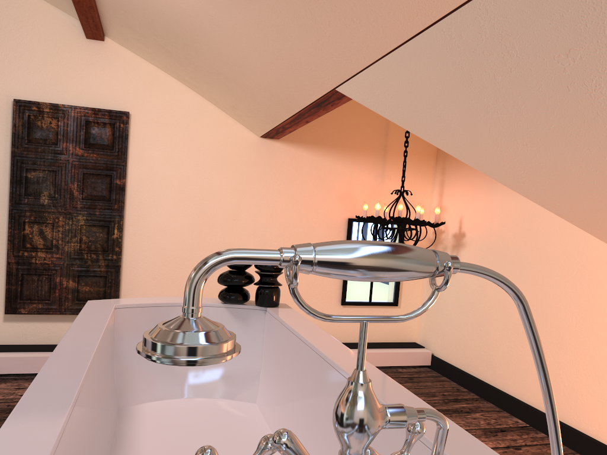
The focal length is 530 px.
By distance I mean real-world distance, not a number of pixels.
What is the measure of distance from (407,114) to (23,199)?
8.03 ft

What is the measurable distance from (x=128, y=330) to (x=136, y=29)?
67.9 inches

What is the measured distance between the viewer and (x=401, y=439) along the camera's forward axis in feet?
3.37

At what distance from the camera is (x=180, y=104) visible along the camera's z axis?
3408 millimetres

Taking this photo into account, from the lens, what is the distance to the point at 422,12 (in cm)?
137

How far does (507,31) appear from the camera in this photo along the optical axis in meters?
1.19

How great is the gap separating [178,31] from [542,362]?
8.26ft

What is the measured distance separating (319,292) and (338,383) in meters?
2.42

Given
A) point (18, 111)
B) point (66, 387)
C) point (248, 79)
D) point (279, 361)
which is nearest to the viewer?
point (66, 387)

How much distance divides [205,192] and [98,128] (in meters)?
0.75

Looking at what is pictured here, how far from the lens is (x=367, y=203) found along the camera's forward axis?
3.81 m

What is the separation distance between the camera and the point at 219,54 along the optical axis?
2529mm

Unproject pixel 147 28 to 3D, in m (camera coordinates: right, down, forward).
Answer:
(-0.81, -1.15, 2.74)

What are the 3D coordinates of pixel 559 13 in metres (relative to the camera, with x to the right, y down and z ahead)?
(0.51, -0.47, 1.05)

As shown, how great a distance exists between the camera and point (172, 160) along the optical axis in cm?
341

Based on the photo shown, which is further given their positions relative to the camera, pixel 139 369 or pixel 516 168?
pixel 139 369

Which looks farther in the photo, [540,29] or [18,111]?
[18,111]

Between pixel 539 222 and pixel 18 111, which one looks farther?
pixel 18 111

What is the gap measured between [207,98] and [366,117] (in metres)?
1.13

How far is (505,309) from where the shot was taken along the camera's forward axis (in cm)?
308

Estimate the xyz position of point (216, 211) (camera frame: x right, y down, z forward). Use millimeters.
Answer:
(-584, -245, 3509)

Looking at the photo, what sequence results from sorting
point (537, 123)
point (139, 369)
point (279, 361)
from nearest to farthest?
point (537, 123) → point (279, 361) → point (139, 369)

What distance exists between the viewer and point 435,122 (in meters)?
1.65
